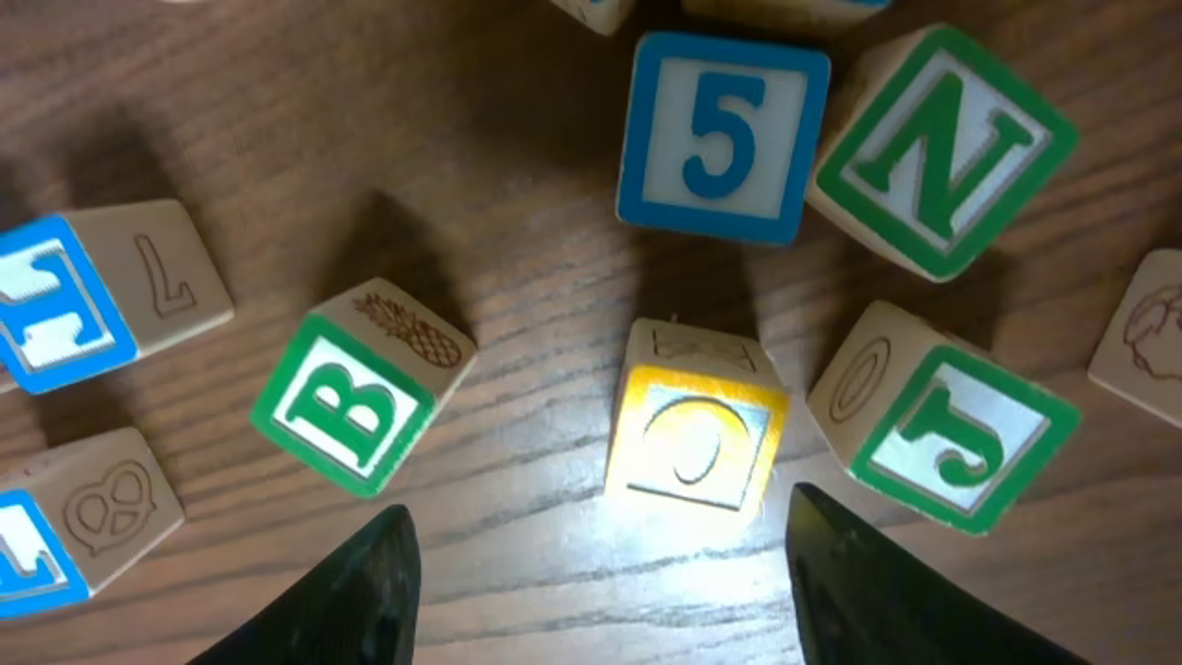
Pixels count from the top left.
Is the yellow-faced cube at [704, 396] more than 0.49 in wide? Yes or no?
Yes
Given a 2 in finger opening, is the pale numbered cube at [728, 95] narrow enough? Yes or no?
Yes
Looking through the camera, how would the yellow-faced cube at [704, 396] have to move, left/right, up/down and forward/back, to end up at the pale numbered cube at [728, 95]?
Right by 0.0 in / up by 1.9 in / back by 0.6 in
